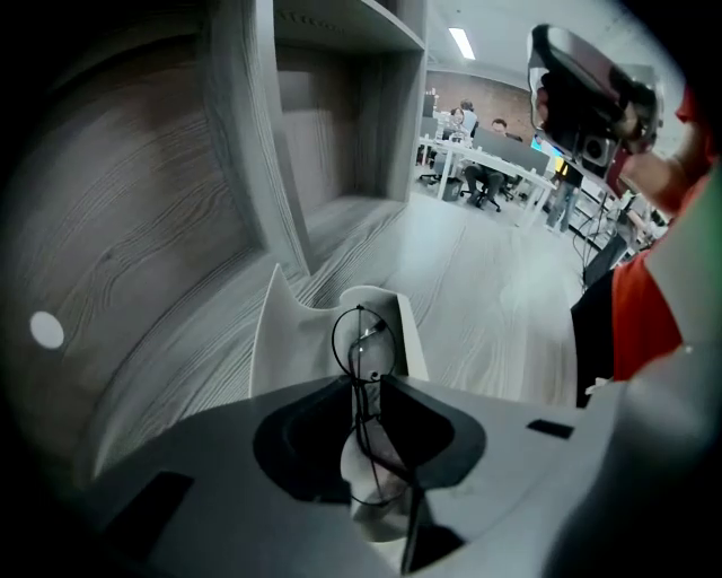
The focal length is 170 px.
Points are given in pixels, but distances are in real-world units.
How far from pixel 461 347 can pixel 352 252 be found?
0.16 meters

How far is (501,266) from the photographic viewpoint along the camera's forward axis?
19.7 centimetres

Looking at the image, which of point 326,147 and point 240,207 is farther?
point 326,147

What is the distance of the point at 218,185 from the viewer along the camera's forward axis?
14.8 cm

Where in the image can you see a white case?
[289, 344]

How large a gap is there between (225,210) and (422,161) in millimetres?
2684

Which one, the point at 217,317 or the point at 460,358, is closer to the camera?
the point at 460,358

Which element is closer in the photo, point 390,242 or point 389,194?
point 390,242

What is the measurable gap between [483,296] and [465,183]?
1869mm

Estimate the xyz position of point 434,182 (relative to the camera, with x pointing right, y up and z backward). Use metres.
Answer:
(0.746, 1.113, -1.523)

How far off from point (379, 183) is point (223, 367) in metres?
0.37

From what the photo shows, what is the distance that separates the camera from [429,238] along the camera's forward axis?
0.23m

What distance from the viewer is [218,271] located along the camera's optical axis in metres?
0.19

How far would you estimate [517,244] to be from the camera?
23.3 cm

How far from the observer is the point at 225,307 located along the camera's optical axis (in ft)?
0.51

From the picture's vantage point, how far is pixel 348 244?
0.22m

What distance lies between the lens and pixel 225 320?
14.7 centimetres

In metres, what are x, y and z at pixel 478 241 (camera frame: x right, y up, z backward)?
(0.181, 0.076, -0.231)
